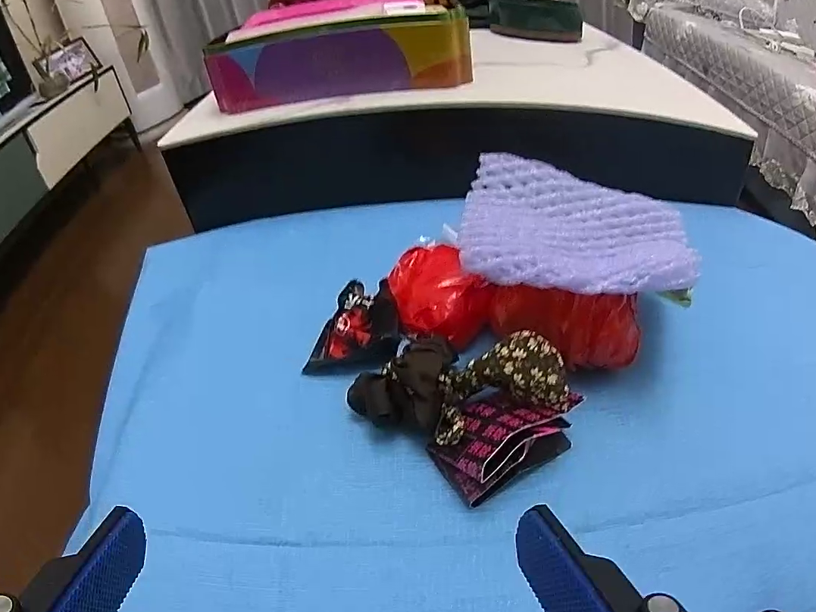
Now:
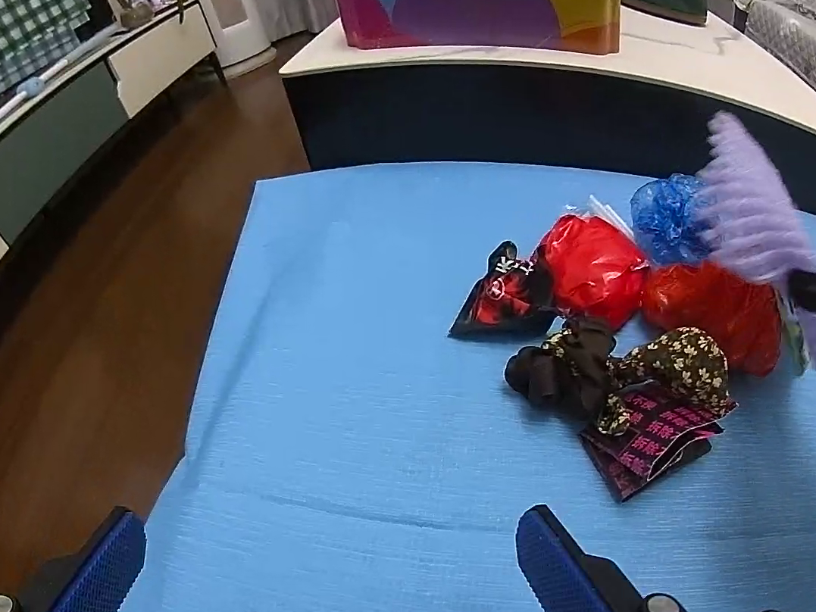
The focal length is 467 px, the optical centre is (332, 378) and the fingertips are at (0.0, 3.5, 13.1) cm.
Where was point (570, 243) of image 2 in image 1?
[414, 272]
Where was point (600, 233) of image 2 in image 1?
[443, 259]
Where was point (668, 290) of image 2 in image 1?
[507, 302]
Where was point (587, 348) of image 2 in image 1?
[413, 367]
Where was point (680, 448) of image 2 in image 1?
[515, 447]
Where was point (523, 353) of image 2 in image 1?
[360, 379]
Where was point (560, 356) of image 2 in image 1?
[394, 378]
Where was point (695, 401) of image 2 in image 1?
[535, 400]
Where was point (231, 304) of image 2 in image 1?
[122, 366]
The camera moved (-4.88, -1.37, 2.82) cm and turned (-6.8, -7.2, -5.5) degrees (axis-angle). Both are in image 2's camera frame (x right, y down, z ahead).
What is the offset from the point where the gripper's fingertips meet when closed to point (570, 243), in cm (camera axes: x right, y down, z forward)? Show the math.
In image 1: (414, 272)
Lens distortion: too large to triangulate
Depth by eye ≈ 25.6 cm
Right of the camera ≈ 14.9 cm
Down from the camera ≈ -8.5 cm
From the fingertips = (right, down, depth) − fingertips = (14.9, -8.5, 25.6) − (0.0, 3.5, 13.1) = (14.9, -12.0, 12.5) cm
Between the fingers? no
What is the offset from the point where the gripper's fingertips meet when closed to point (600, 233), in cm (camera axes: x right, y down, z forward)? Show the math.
In image 1: (443, 259)
Lens distortion: too large to triangulate
Depth by eye ≈ 25.0 cm
Right of the camera ≈ 17.0 cm
Down from the camera ≈ -9.2 cm
From the fingertips = (right, down, depth) − fingertips = (17.0, -9.2, 25.0) − (0.0, 3.5, 13.1) = (17.0, -12.7, 11.9) cm
Between the fingers? no
